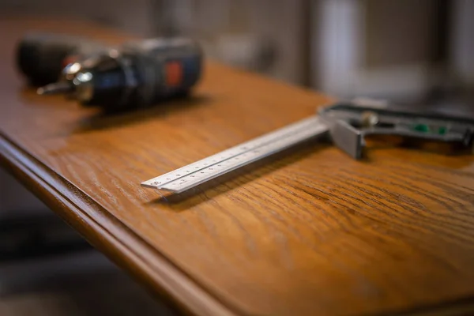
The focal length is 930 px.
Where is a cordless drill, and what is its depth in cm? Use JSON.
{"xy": [123, 72], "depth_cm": 88.9}
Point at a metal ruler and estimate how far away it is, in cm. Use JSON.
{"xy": [238, 156], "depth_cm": 74.0}
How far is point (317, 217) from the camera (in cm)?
64.3
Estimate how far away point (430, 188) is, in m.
0.693
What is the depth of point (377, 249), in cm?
60.3
